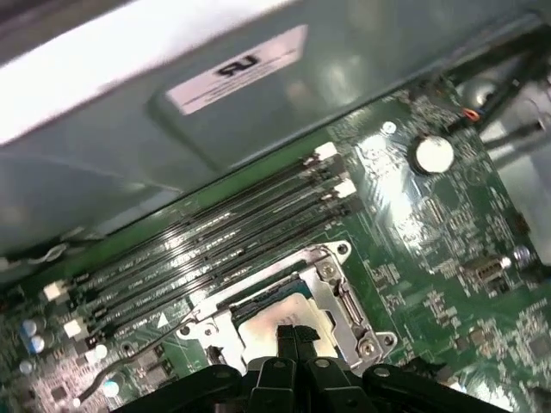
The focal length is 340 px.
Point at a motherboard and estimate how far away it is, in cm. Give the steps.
Pixel: (377, 234)
Edges: (84, 251), (535, 251)
Size in the image = 535 - 84 = 451 px
True size ≈ 24.5 cm
Depth = focal length * true size / size in the image = 340 * 24.5 / 451 = 18.5 cm
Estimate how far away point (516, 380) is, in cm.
18.7
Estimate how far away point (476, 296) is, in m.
0.186
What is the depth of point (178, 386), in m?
0.097
